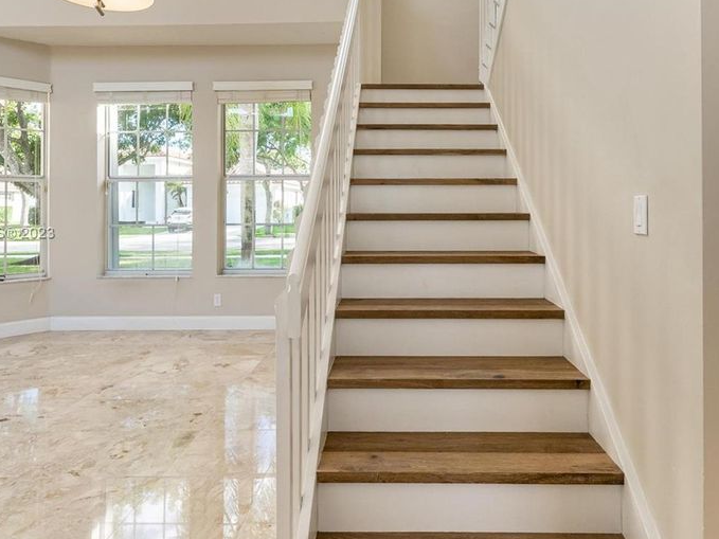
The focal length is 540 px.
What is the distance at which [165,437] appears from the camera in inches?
119

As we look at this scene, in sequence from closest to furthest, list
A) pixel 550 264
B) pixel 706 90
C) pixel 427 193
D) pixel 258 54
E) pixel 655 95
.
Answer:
pixel 706 90 < pixel 655 95 < pixel 550 264 < pixel 427 193 < pixel 258 54

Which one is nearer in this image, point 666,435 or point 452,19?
point 666,435

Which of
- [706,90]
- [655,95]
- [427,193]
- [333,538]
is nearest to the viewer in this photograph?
[706,90]

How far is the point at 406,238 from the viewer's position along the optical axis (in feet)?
9.18

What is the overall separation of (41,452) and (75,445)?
0.15 m

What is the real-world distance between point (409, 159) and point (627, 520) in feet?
7.11

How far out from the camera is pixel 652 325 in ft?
4.98

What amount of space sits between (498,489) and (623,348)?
0.60 m

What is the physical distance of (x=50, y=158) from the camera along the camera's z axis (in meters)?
5.55

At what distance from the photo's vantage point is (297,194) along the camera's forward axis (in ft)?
17.9

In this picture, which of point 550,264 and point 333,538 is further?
point 550,264

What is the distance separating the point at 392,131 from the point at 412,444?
2.14 metres

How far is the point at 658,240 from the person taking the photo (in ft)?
4.83

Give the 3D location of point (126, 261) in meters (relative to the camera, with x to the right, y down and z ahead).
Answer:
(-2.35, -0.10, 5.69)

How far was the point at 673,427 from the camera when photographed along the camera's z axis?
1.42 m

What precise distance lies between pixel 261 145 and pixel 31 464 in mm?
3509

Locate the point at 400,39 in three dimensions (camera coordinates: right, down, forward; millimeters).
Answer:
(440, -2395, 5443)

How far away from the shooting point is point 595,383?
1.91 m

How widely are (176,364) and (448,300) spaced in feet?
8.87

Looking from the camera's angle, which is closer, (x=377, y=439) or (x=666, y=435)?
(x=666, y=435)

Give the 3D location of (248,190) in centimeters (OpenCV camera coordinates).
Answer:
(-111, -81, 550)

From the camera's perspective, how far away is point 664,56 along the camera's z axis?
1.40 metres
